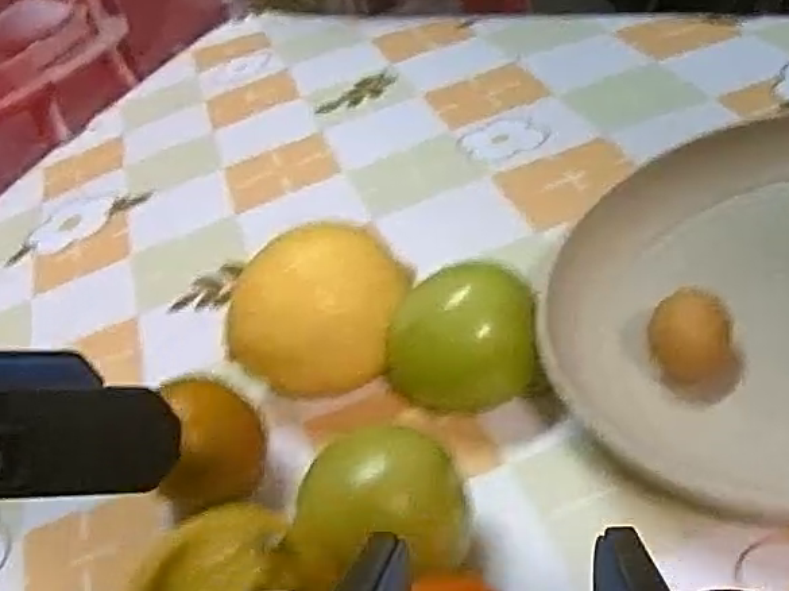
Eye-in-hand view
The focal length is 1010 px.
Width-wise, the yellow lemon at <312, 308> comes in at 5.4 centimetres.
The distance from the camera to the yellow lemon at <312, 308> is 31.8 centimetres.
